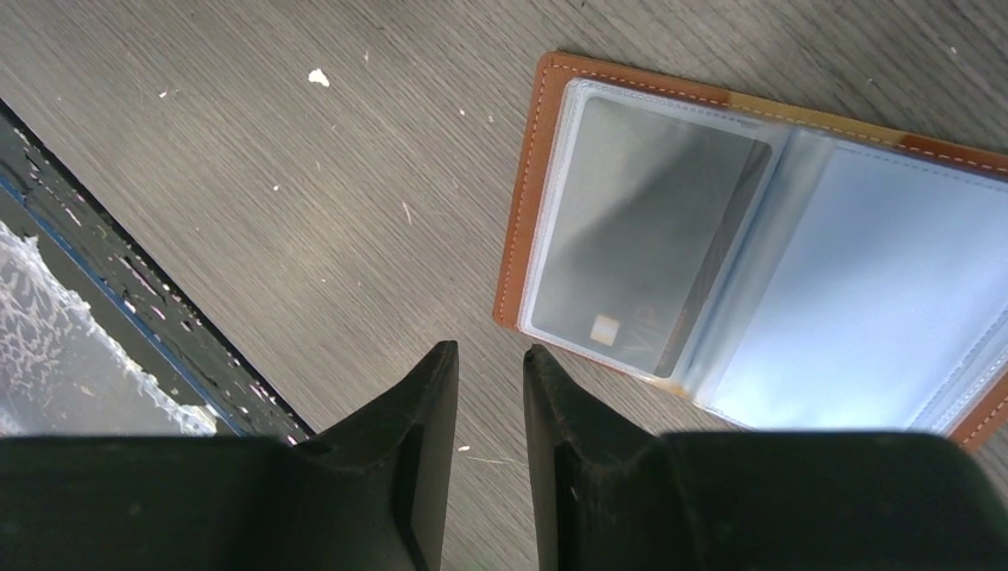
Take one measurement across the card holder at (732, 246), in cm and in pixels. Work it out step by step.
Actual span ≈ 9.9 cm
Edge pixels: (731, 418), (803, 109)
Apparent span = √((803 - 731)² + (418 - 109)²) = 317 px
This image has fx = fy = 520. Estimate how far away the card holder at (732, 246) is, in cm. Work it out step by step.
Distance = focal length × actual span / apparent span = 520 × 9.9 / 317 = 16.2 cm
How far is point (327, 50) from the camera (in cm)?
20.1
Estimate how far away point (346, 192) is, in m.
0.23
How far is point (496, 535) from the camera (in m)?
0.28
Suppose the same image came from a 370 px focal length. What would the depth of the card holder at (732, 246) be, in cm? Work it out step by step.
Distance = focal length × actual span / apparent span = 370 × 9.9 / 317 = 11.6 cm
